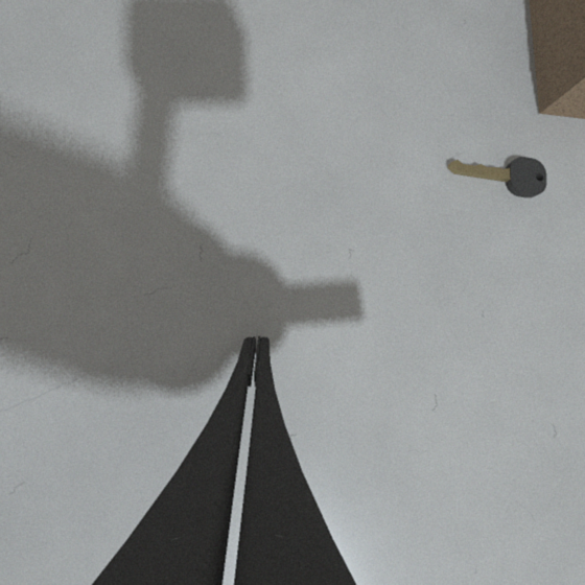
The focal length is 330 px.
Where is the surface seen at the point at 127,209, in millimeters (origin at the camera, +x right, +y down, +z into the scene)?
(-66, -33, 134)

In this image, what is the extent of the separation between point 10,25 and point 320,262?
162 millimetres

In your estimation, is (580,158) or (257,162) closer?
(257,162)

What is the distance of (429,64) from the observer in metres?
0.162

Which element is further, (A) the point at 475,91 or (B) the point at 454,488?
(A) the point at 475,91

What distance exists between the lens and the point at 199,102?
144 mm

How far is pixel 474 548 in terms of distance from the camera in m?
0.132

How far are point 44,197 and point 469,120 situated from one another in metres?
0.189

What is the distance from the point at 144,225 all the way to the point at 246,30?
0.332 feet

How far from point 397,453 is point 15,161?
7.49 inches

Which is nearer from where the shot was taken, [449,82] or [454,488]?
[454,488]

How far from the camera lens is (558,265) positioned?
0.507 ft

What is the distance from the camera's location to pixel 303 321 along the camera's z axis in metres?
0.136

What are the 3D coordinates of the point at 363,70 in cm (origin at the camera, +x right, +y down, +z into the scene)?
(3.3, -10.4, 15.7)

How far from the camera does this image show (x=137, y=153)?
0.138m

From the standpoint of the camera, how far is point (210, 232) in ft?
0.449

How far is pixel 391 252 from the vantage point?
14.5cm
